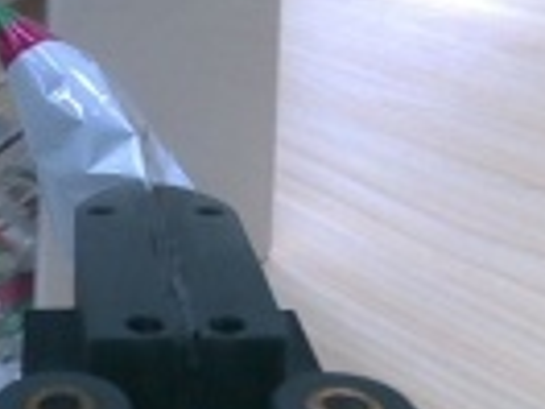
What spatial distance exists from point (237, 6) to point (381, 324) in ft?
0.412

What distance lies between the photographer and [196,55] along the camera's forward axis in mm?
241

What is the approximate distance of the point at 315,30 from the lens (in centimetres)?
45.7

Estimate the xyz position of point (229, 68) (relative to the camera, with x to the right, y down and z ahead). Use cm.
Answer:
(-1.3, -3.9, 25.9)

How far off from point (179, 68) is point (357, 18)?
244 millimetres

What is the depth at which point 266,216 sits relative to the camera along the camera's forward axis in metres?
0.321

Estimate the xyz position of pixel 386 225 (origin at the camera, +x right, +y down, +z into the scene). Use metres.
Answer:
(0.040, 0.008, 0.354)

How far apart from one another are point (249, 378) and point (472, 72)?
36.7 cm

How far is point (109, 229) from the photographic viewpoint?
10.0cm

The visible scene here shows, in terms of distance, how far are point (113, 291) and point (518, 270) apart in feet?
0.891

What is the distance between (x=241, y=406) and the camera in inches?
3.25

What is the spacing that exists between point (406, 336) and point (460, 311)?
0.070ft

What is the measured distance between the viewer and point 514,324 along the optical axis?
31.9 cm

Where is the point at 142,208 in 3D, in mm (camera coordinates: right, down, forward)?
(-16, 1, 109)

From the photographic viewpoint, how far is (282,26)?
18.08 inches

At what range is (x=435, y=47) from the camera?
1.462 ft

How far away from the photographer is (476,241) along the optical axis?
0.349m

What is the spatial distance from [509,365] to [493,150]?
11.1 cm
